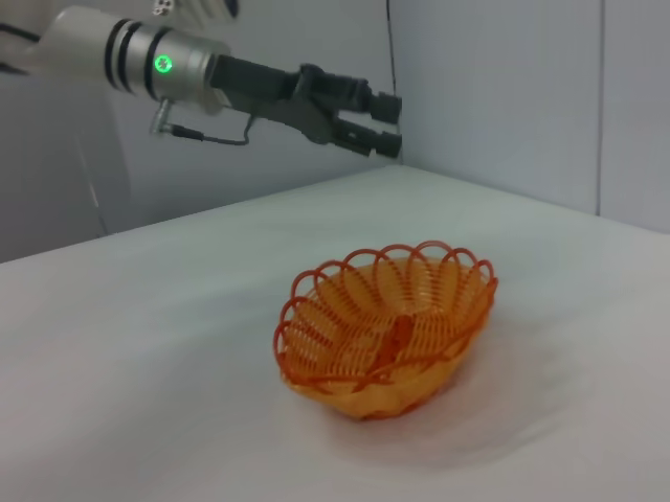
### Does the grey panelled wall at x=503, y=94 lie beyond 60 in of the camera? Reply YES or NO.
NO

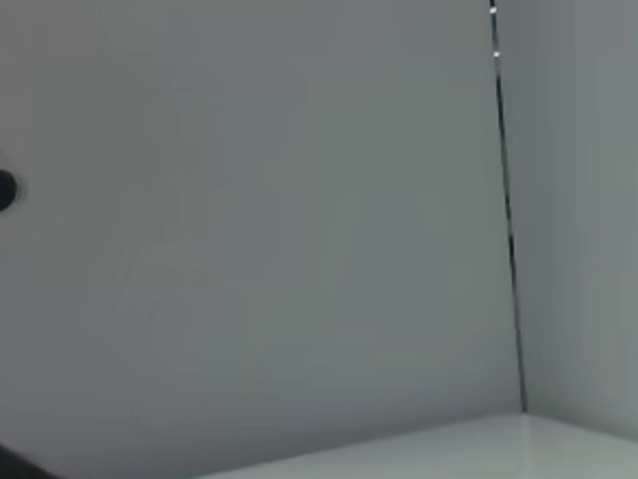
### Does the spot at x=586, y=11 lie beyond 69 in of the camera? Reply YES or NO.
NO

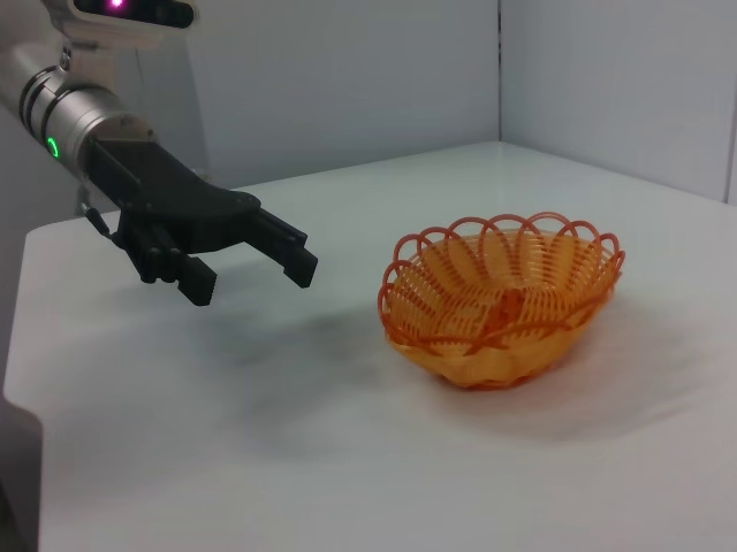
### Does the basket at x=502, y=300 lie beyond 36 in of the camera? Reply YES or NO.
NO

